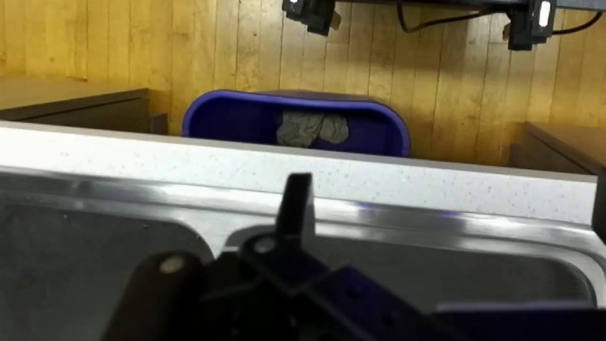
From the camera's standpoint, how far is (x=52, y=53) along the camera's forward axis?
1456mm

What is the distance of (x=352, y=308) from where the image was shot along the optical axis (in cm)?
8.9

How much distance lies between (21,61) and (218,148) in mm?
1186

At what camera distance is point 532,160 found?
106.1cm

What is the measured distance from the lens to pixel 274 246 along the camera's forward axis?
0.381 ft

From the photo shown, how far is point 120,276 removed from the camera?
727 millimetres

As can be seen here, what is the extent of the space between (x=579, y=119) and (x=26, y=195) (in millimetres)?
1230

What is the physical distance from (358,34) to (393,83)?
0.16m

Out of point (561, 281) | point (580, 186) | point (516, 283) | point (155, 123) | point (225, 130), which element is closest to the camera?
point (580, 186)

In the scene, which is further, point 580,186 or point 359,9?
point 359,9

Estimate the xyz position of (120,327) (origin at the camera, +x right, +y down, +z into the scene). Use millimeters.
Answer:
(-31, 27, 95)

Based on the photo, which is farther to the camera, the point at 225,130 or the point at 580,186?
the point at 225,130

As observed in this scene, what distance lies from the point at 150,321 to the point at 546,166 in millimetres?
975

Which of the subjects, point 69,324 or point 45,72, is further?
point 45,72

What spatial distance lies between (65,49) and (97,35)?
98 mm

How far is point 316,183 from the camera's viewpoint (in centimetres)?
51.3

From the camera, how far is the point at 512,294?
0.63m

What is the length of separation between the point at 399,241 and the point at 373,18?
36.59 inches

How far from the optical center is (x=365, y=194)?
1.660 ft

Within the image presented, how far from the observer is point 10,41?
4.810 feet

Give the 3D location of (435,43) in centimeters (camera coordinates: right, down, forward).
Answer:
(34.0, -32.7, 130.2)

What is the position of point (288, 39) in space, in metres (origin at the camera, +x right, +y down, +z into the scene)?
(-0.038, -0.342, 1.351)

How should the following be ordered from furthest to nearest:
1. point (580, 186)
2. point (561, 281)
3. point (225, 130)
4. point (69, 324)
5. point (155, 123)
1. point (155, 123)
2. point (225, 130)
3. point (69, 324)
4. point (561, 281)
5. point (580, 186)
